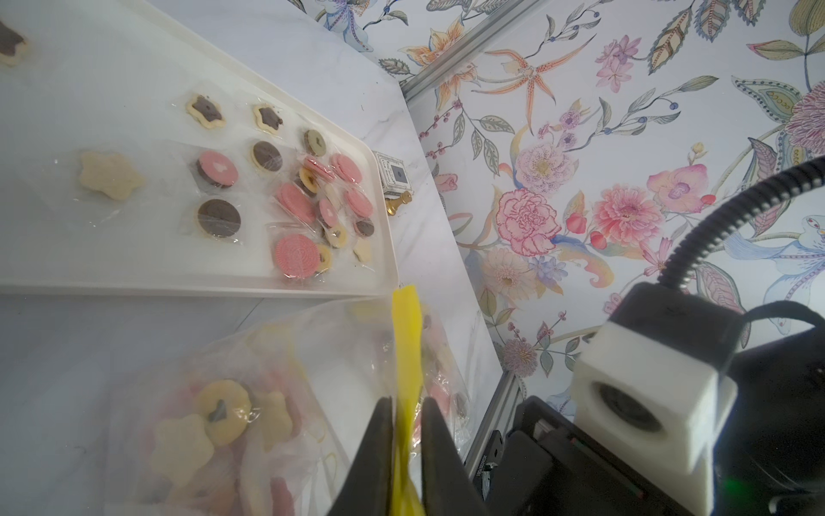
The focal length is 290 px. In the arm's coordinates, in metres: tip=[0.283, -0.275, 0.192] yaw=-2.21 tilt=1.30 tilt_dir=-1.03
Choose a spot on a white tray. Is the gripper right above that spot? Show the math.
White tray: pixel (113, 63)
Where the gripper would land: (181, 446)
Error right in the picture ~ -0.141 m
Error up in the picture ~ 0.218 m
Picture right, in the arm's axes = (cos(yaw), sin(yaw)) = (cos(-2.21), sin(-2.21)) = (-0.597, -0.803)
Picture up, in the arm's axes = (-sin(yaw), cos(yaw)) = (0.803, -0.597)
Move = error right * picture right + error up * picture up = -0.141 * (-0.597, -0.803) + 0.218 * (0.803, -0.597) = (0.259, -0.017) m
Target = tip + move = (0.283, -0.275) + (0.259, -0.017) = (0.542, -0.292) m
Distance to move = sqrt(0.259**2 + (-0.017)**2) = 0.260 m
Lined up (within 0.02 m)? 0.260 >= 0.02, so no
